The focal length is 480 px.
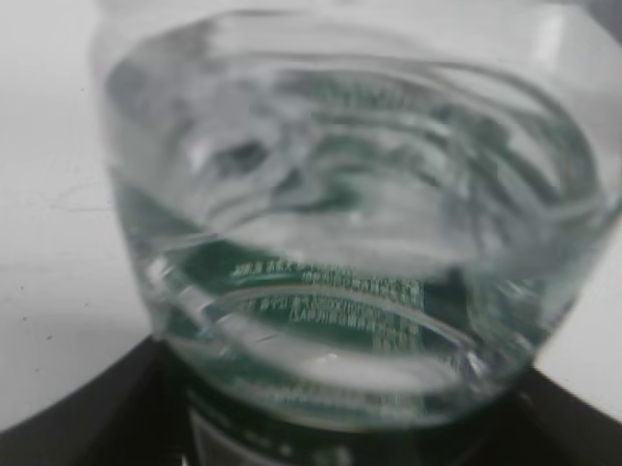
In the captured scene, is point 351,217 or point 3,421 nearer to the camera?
point 3,421

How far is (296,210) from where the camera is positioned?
0.718ft

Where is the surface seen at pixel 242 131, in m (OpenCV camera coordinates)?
(-0.038, -0.048, 0.266)

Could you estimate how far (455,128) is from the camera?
0.921 feet

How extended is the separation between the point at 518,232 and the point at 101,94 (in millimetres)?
235

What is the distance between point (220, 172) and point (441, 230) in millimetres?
110

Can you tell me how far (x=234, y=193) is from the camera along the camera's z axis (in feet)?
0.742

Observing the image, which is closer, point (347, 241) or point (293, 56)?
point (347, 241)

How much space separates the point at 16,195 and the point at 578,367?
0.235 meters

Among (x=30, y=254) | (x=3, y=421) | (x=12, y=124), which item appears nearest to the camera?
(x=3, y=421)

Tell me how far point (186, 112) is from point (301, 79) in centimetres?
7.8

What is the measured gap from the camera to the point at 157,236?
196 millimetres

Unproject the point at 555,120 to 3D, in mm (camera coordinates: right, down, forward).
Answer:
(147, -58, 290)

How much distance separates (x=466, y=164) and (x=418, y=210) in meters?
0.050

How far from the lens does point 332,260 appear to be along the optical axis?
193 mm

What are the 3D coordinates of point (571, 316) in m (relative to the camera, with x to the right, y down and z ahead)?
(0.098, 0.037, 0.181)

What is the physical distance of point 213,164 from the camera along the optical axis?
24.3cm

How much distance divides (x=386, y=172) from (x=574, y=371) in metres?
0.123

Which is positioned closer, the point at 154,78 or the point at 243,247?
the point at 243,247

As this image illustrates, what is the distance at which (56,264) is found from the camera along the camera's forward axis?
184 mm

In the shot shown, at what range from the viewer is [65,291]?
0.570 feet

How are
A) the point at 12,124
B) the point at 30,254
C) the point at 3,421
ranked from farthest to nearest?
the point at 12,124, the point at 30,254, the point at 3,421

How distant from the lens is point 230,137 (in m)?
0.261
